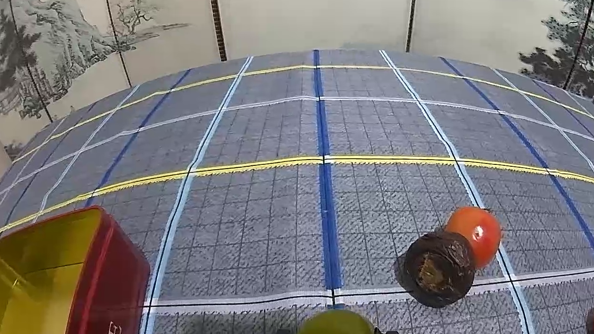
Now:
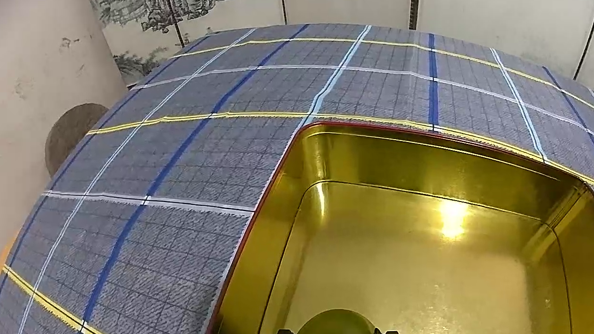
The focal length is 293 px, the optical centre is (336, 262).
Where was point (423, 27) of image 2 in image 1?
[233, 54]
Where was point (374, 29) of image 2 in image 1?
[140, 87]
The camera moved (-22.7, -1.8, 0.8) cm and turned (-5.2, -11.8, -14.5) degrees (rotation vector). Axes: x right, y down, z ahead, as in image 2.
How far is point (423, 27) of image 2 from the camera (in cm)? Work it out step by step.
In image 1: (233, 54)
Lens distortion: too large to triangulate
Depth ≈ 56.4 cm
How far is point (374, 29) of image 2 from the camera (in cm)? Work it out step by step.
In image 1: (140, 87)
Lens distortion: too large to triangulate
Depth ≈ 35.3 cm
